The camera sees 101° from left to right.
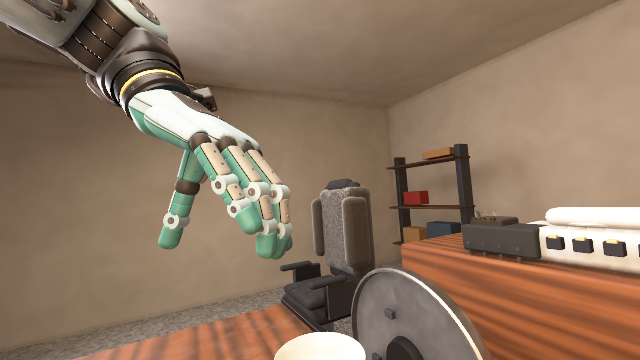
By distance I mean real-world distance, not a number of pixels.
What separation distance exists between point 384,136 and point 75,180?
4.15m

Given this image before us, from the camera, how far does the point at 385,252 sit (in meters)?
4.44

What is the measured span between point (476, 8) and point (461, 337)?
2647 mm

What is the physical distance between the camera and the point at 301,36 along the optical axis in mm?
2467

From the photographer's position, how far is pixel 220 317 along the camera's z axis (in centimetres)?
272.9

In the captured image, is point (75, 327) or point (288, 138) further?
point (288, 138)

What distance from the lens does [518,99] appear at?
115.72 inches

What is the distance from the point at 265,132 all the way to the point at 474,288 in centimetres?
321.6

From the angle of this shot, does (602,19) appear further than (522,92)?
No

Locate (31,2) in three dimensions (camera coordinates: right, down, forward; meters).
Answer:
(-0.216, -0.133, 0.200)

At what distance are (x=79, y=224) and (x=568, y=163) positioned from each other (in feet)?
15.83

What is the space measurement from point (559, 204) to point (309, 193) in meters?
2.81

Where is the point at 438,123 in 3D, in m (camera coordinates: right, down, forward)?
(1.704, -0.812, 3.835)

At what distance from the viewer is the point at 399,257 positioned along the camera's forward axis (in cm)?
457.6

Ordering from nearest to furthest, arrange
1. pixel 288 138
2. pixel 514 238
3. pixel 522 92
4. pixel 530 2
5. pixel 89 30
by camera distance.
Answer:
pixel 89 30 → pixel 514 238 → pixel 530 2 → pixel 522 92 → pixel 288 138

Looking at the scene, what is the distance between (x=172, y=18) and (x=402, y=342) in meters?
2.62

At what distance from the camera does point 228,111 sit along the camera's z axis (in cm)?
342.2

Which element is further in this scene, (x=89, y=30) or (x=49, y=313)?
(x=49, y=313)

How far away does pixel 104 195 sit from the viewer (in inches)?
108.41

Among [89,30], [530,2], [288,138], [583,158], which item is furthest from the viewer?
[288,138]

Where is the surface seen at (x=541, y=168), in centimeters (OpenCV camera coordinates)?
(230.4, -12.0, 277.4)

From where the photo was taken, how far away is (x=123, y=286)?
2763 millimetres

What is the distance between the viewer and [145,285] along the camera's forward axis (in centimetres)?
285.3
